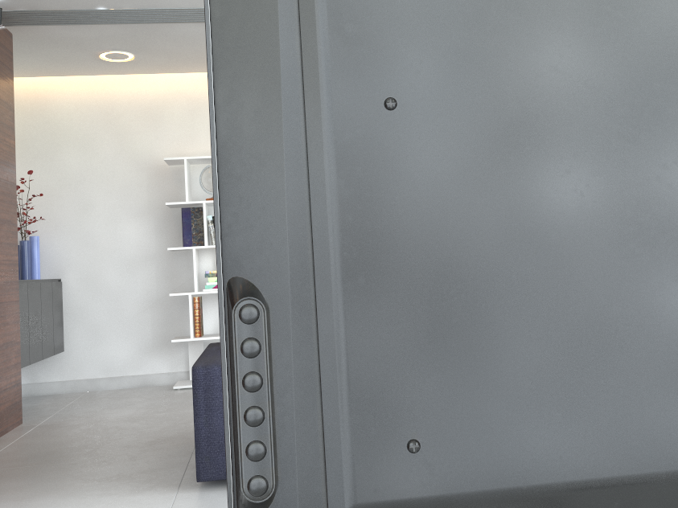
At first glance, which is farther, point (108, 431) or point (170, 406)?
point (170, 406)

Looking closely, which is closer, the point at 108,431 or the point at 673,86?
the point at 673,86

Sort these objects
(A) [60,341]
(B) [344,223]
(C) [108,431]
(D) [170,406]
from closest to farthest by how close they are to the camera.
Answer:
(B) [344,223]
(C) [108,431]
(D) [170,406]
(A) [60,341]

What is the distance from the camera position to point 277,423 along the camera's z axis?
448 millimetres

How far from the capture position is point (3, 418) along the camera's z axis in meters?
4.32

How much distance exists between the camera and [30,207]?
580 cm

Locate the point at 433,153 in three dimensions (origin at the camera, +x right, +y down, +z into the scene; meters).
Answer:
(0.06, -0.06, 0.45)

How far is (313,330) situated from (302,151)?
11 cm

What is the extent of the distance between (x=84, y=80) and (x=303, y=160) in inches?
235

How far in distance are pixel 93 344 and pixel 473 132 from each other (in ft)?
19.1

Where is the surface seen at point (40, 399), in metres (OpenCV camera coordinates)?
(-2.28, 1.11, 5.55)

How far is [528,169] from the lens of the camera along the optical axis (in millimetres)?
455

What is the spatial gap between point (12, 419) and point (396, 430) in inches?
181

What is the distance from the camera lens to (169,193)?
592cm

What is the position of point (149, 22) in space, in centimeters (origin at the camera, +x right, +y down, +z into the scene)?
(-124, -152, 461)

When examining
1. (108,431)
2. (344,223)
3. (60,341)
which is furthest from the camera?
(60,341)

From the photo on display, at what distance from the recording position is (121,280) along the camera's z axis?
19.2 ft

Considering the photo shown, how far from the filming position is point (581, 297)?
455 millimetres

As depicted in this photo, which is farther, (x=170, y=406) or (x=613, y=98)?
(x=170, y=406)

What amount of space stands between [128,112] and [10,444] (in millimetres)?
2907

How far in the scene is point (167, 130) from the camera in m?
5.93

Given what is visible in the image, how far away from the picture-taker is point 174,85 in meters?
5.95

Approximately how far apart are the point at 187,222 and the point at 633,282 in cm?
543
